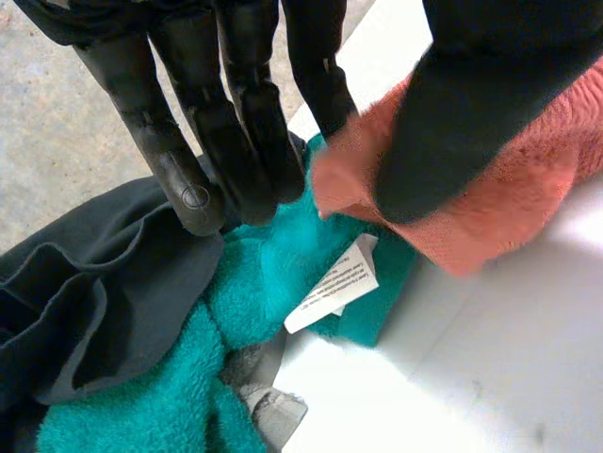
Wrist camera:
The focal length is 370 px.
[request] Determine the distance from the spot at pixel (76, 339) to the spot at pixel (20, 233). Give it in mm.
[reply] 489 mm
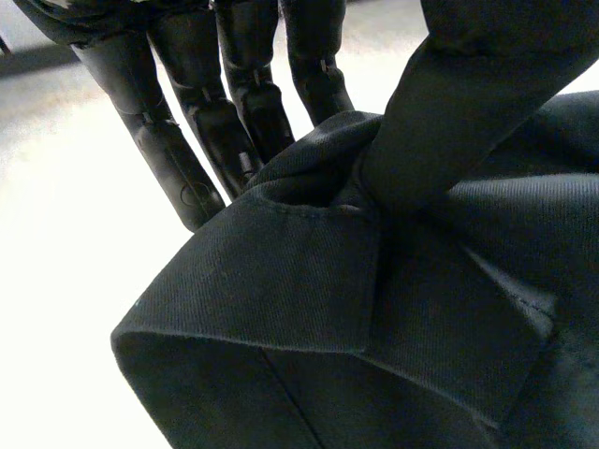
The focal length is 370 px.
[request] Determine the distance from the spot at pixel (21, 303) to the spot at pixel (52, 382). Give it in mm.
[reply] 189 mm
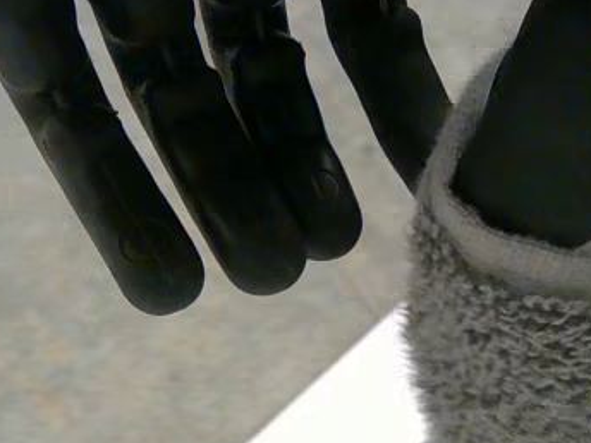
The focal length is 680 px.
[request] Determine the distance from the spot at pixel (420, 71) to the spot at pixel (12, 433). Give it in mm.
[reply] 597 mm
